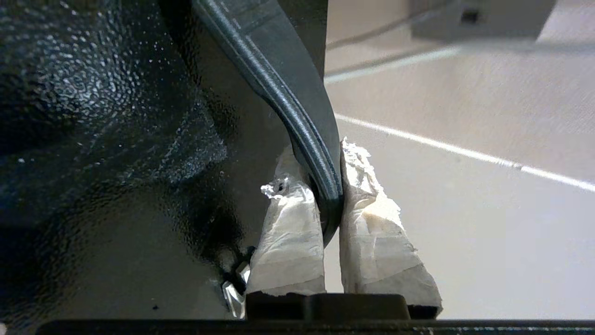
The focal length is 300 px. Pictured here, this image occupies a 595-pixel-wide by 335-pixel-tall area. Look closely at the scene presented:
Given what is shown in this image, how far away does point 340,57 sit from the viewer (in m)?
0.333

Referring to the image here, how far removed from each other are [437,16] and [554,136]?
0.672 feet

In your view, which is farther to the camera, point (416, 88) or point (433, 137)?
point (433, 137)

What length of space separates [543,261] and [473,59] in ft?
0.920

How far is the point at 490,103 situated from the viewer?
31.0 cm

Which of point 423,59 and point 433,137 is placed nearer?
point 423,59

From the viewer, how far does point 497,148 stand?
1.267 ft

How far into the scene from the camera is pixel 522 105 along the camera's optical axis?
0.965ft

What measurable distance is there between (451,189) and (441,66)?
213 millimetres

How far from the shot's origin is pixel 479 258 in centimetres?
39.4

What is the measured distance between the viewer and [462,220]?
1.369 feet

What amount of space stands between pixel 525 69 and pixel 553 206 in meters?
0.232

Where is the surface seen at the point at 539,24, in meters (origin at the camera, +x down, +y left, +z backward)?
(-0.103, -0.171, -0.211)

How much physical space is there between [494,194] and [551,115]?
0.151m

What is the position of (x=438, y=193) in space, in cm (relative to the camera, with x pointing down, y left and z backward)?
(3.5, -20.5, -43.9)

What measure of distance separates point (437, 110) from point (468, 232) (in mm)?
178

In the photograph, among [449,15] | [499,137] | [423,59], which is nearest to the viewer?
[449,15]

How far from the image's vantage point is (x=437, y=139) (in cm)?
42.3

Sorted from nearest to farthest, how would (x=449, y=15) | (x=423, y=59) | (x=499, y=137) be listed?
(x=449, y=15) < (x=423, y=59) < (x=499, y=137)

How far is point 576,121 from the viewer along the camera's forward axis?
0.286 metres

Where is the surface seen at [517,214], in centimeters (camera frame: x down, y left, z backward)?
(6.0, -29.2, -39.6)

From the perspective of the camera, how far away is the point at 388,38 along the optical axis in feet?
0.902

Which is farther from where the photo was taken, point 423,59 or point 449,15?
point 423,59
